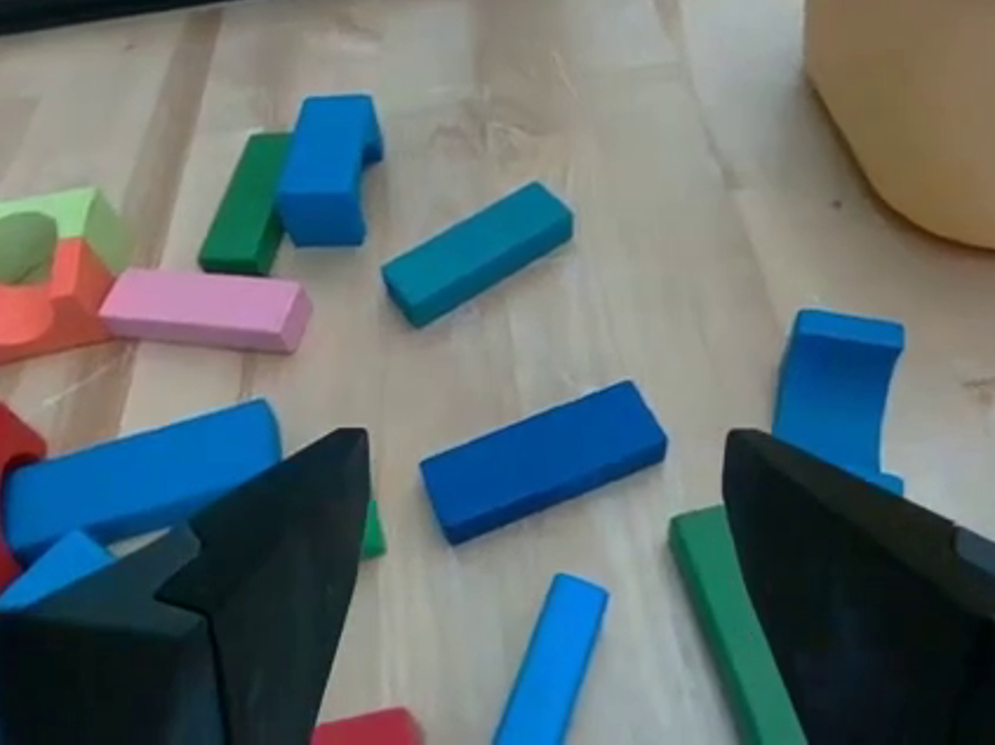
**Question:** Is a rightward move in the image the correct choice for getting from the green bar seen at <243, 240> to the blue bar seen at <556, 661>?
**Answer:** yes

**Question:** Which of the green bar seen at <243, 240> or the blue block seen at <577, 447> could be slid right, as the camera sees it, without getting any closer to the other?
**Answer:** the blue block

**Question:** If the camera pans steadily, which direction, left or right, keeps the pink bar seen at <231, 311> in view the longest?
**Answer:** left

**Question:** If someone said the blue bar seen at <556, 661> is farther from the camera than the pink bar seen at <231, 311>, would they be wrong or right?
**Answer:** wrong

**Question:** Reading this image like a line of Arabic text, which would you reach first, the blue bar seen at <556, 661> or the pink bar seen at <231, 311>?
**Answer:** the blue bar

